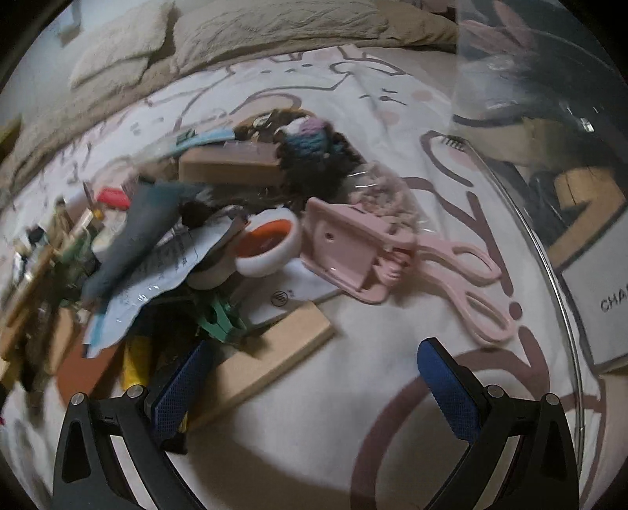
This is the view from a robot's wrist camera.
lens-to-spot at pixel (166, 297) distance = 10 centimetres
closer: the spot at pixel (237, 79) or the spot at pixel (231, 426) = The spot at pixel (231, 426)
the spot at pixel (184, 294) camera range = 10 centimetres
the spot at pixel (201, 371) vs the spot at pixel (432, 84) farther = The spot at pixel (432, 84)
